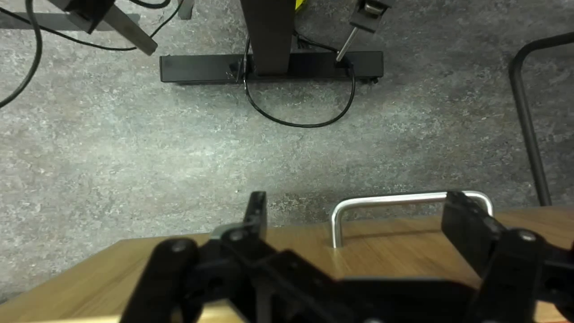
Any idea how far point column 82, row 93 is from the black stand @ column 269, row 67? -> ~23.4 inches.
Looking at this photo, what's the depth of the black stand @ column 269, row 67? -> ~32.0 inches.
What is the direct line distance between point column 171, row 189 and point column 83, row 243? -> ~12.8 inches.
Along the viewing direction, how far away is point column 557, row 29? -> ~38.1 inches.
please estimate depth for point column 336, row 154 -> ~37.7 inches.
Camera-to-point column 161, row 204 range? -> ~38.9 inches.
